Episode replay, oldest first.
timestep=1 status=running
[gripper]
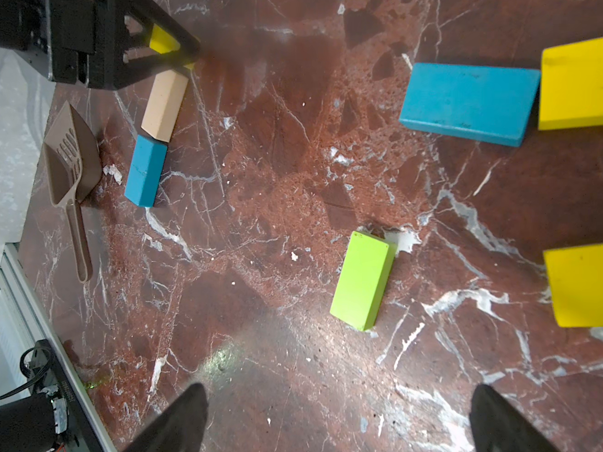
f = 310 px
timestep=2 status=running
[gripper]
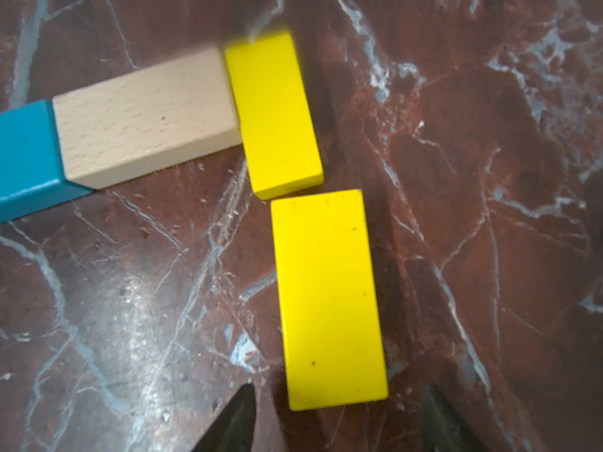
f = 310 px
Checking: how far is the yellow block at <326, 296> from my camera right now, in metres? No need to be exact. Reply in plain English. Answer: From the lens, the yellow block at <326, 296> is about 0.10 metres away.
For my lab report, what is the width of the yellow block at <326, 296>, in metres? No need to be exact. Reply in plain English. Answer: Side to side, the width of the yellow block at <326, 296> is about 0.03 metres.
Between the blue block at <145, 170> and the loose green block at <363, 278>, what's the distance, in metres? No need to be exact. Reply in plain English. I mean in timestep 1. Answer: The distance separating the blue block at <145, 170> and the loose green block at <363, 278> is roughly 0.24 metres.
